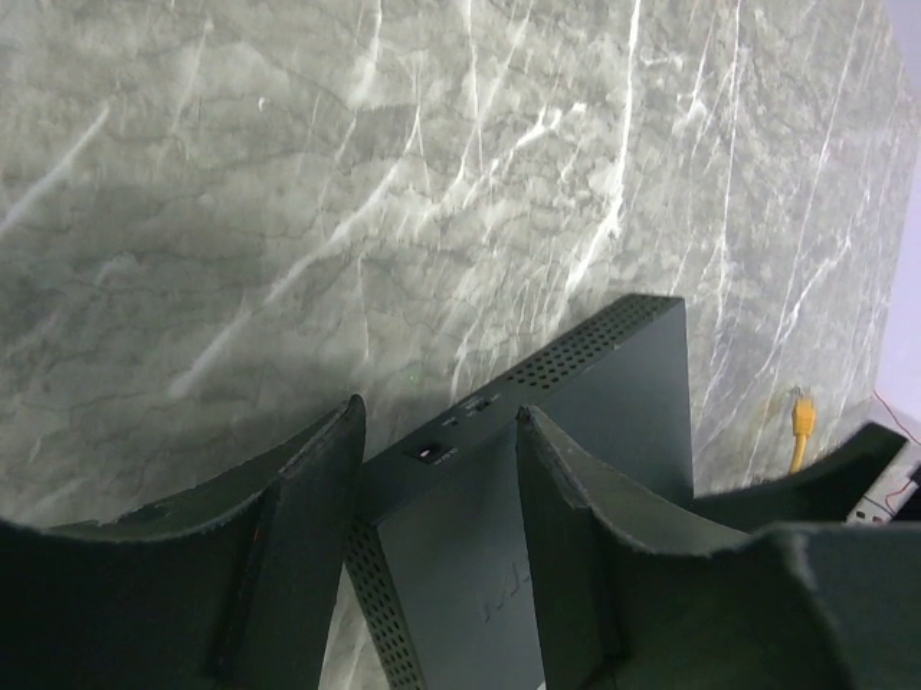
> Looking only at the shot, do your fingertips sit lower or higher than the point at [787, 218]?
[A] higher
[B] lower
B
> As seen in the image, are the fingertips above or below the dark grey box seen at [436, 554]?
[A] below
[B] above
B
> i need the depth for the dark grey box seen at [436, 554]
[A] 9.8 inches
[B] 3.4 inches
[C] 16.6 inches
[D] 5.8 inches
D
